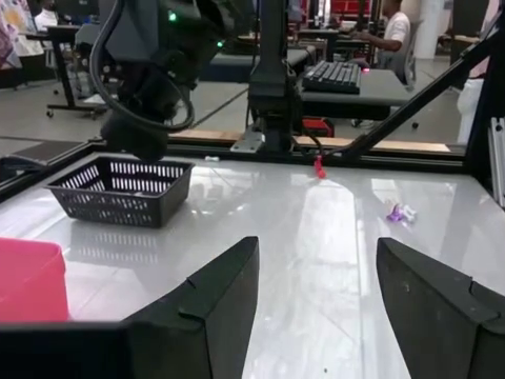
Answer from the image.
> If I want the fingers aimed exactly at the pink bin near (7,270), how do I shift them without going forward (cm)? Reply in plain English.
Needs 26.0 centimetres to the left and 11.1 centimetres down to point at the pink bin.
